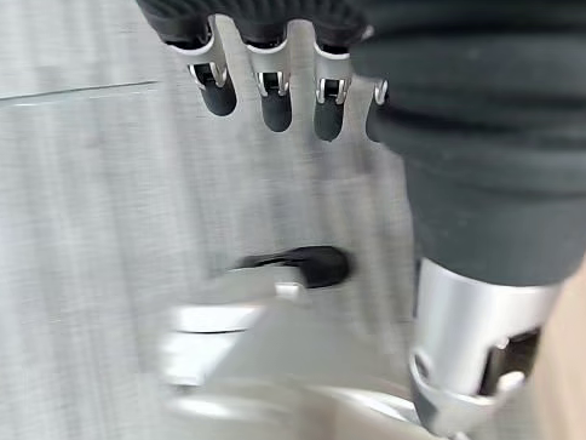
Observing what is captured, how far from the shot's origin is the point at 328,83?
0.178 meters

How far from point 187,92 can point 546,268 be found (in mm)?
655

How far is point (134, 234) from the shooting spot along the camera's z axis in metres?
0.628

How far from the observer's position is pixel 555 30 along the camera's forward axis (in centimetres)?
4.4

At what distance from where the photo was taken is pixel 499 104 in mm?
50

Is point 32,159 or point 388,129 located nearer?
point 388,129

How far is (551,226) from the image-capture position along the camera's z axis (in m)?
0.056

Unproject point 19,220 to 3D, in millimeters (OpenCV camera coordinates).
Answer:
(-436, 0, 622)

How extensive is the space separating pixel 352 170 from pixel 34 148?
0.519 m

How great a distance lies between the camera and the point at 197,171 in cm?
63.4

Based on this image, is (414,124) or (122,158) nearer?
(414,124)

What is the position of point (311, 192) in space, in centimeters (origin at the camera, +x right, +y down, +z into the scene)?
(3.2, -4.7, 63.5)

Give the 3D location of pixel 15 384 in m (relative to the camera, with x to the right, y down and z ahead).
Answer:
(-0.438, 0.260, 0.613)

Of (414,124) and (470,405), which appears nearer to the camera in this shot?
(414,124)

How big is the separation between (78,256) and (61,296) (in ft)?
0.224

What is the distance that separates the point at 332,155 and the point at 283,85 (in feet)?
1.502

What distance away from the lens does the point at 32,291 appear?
61.9 cm

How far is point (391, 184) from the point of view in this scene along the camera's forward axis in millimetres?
636

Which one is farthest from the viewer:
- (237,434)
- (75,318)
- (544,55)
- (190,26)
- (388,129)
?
(75,318)

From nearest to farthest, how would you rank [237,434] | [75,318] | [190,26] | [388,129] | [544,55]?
1. [544,55]
2. [388,129]
3. [190,26]
4. [237,434]
5. [75,318]

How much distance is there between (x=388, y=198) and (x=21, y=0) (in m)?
0.686

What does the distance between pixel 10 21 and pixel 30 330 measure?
50.2 centimetres

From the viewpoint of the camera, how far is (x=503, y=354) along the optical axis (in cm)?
7.1
